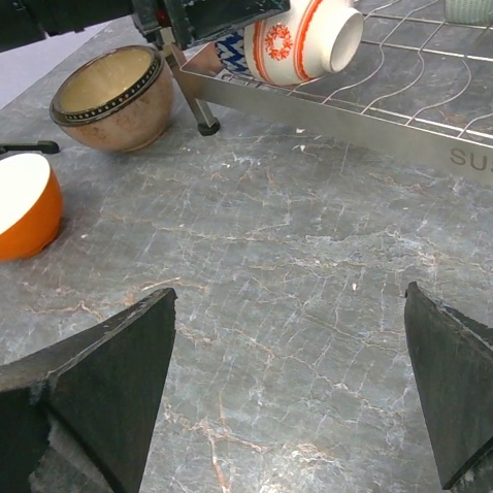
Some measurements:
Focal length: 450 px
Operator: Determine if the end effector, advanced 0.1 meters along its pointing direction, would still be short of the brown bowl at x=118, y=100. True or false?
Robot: true
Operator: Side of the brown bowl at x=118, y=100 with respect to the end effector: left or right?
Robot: From what I can see, left.
